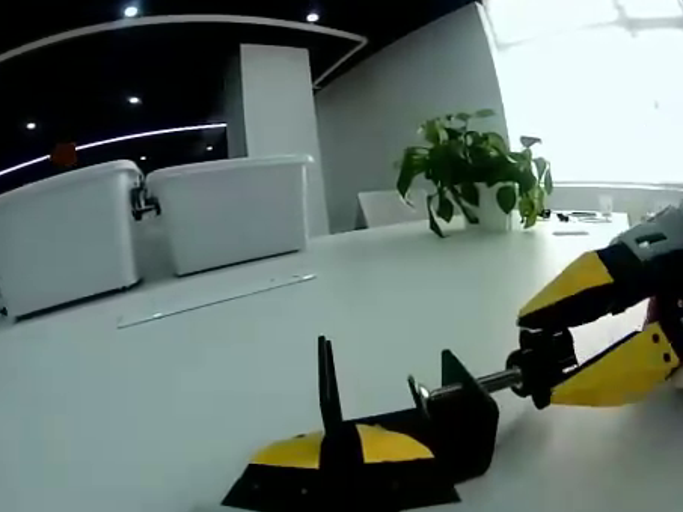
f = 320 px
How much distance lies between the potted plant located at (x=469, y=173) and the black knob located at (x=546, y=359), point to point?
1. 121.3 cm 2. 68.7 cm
2
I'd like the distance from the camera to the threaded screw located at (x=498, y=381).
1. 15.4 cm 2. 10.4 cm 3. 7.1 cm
2
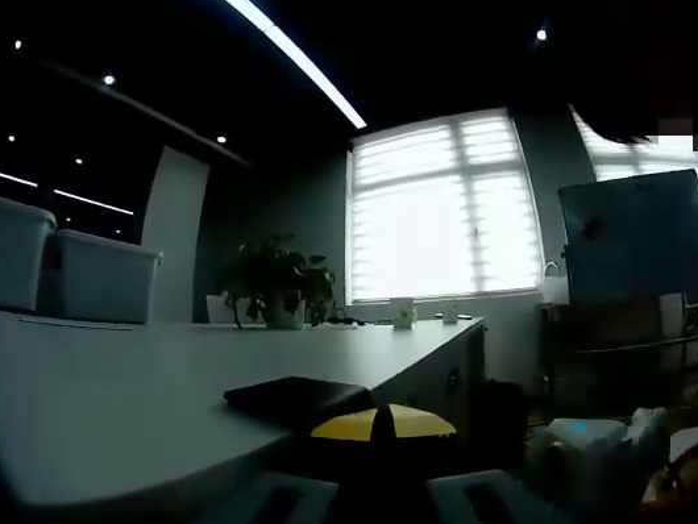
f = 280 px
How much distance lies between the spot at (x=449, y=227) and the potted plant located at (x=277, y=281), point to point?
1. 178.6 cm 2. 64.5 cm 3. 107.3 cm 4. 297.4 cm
1
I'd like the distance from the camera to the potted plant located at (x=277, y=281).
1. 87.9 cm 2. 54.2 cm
1
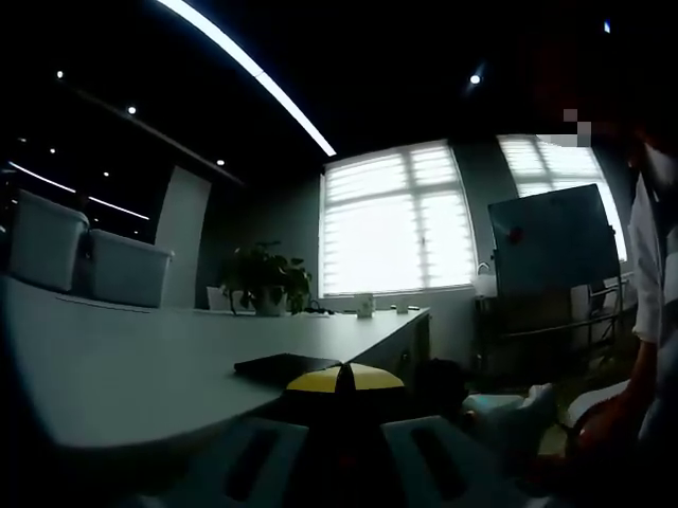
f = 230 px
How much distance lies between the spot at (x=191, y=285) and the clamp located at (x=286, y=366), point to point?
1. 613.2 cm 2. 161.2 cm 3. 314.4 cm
3
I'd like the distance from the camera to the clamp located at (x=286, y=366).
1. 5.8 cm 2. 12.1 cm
2
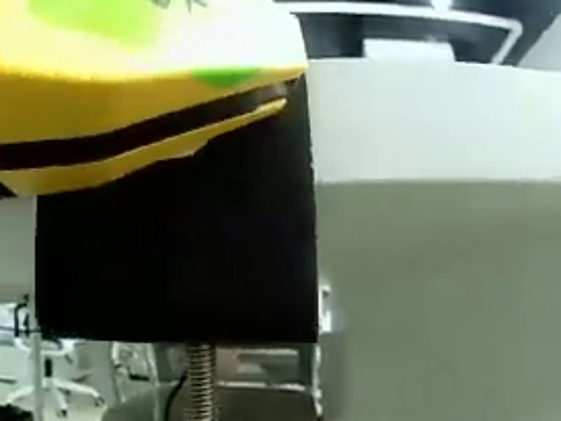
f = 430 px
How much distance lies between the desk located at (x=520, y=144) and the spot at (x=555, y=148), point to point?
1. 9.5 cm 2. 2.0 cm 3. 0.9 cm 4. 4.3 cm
3
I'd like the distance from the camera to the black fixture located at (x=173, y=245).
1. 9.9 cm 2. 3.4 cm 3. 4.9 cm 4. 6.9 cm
4
